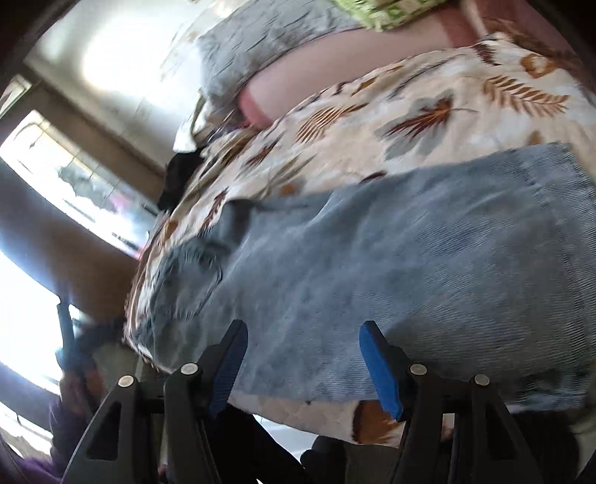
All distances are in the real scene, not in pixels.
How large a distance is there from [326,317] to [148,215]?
1408 mm

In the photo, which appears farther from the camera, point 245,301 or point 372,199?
point 245,301

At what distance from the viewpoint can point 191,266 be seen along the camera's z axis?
1.092 ft

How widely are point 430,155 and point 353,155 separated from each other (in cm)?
11.0

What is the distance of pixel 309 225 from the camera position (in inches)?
9.38

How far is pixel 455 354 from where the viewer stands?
0.09 metres

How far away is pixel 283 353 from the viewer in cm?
17.1

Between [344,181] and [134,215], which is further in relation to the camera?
[134,215]

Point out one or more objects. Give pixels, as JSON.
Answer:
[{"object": "window", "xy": [47, 179]}]

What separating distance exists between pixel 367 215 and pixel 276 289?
10.9 centimetres

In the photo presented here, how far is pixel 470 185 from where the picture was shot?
0.440 feet

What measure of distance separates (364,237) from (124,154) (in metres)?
1.56

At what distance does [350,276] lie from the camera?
173 millimetres

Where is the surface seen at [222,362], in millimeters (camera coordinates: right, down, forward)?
(-29, 46, 76)

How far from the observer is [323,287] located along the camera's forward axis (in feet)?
0.61

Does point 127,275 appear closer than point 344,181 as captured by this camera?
No

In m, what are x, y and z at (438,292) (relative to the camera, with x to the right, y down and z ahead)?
(0.085, 0.029, 0.118)

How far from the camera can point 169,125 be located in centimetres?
108.1
